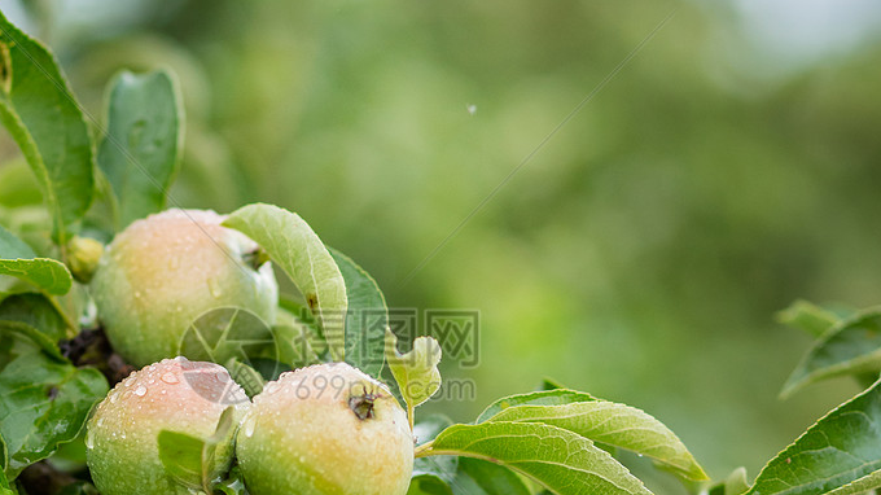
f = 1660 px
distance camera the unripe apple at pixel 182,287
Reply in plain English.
The camera is 41 centimeters from the unripe apple at pixel 182,287.
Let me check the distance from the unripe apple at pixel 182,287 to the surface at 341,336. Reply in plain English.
Roughly 4 centimeters in a straight line.
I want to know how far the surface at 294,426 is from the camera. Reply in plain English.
It's roughly 35 centimeters from the lens.
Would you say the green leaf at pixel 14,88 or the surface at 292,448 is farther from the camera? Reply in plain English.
The green leaf at pixel 14,88 is deeper.
